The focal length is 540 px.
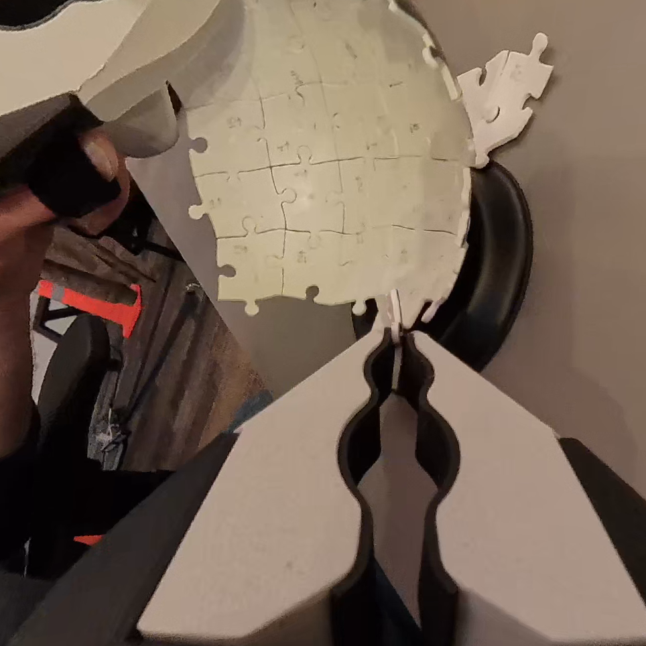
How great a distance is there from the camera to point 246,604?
0.214 ft

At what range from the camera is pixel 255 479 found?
8.5 centimetres

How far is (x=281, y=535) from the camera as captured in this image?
75mm

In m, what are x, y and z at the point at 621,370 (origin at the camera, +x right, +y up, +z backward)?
(0.079, -0.013, -0.132)

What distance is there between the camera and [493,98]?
195 millimetres

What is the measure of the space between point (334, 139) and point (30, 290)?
17.2 centimetres

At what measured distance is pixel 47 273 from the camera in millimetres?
3244

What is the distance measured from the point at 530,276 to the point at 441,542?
0.116 meters

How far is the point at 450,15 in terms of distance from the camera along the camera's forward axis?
235mm

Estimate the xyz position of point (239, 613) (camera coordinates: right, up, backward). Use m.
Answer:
(-0.010, -0.036, -0.064)

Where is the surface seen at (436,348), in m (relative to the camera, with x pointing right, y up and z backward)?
(0.026, -0.007, -0.119)

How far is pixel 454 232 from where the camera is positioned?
16.6 centimetres

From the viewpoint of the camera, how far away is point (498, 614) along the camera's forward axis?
0.060 m

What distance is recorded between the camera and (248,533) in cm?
7.5
